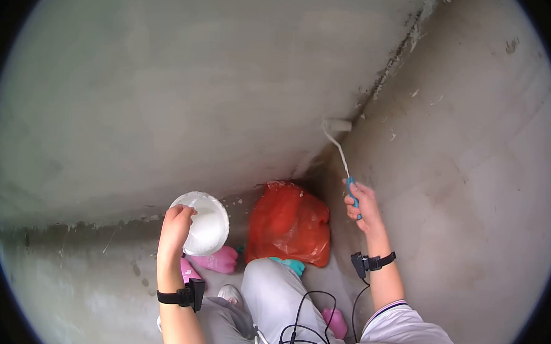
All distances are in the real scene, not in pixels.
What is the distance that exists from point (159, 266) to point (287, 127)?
18.23 inches

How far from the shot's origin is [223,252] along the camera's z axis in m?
0.74

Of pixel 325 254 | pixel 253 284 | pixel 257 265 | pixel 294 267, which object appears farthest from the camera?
pixel 325 254

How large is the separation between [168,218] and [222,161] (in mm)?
329

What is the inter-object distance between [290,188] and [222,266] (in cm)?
45.6

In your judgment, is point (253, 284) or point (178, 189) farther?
point (178, 189)

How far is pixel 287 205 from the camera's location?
82.9 centimetres

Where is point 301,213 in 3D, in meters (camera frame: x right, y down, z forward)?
(0.115, 0.187, 0.839)

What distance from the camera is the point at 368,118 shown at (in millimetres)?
518

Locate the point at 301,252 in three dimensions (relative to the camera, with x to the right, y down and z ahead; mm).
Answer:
(112, 360, 794)

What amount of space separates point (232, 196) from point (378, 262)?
2.339ft

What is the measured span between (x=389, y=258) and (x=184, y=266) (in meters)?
0.78

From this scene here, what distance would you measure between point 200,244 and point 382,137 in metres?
0.63

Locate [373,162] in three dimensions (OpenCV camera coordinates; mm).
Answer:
(306, -30, 545)

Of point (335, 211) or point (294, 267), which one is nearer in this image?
point (294, 267)

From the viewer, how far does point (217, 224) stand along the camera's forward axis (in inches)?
24.02

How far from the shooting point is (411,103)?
35.2 cm

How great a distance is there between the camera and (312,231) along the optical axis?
31.34 inches

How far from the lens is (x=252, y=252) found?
785 mm

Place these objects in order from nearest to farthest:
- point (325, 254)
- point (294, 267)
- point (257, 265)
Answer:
point (257, 265), point (294, 267), point (325, 254)

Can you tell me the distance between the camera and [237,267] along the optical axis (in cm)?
78.7

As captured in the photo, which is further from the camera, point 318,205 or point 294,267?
point 318,205

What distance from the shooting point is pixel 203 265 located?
71.3 centimetres
